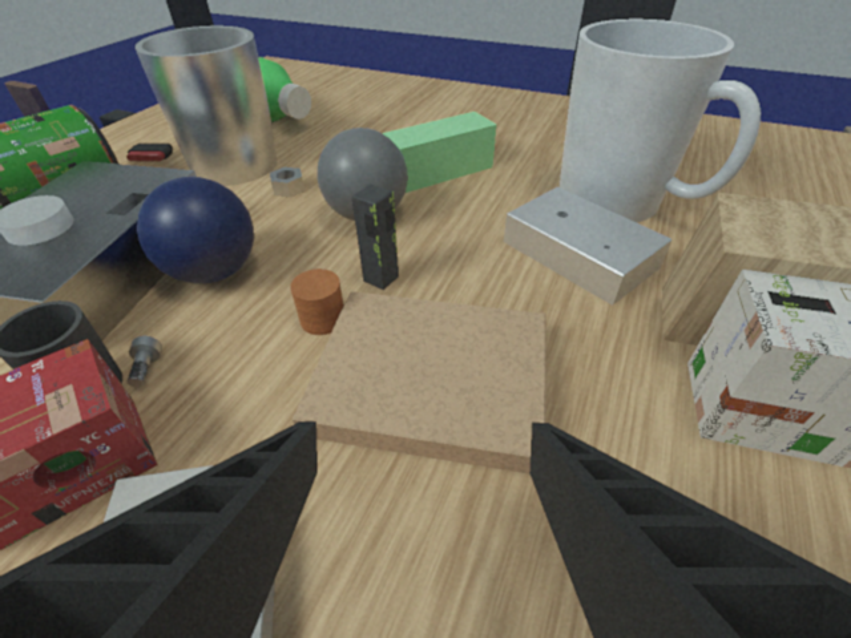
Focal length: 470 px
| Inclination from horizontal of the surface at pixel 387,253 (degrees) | 90 |
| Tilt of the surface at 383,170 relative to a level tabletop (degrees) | 62 |
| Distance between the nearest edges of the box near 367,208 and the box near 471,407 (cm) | 2 |
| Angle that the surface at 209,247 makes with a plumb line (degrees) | 11 |
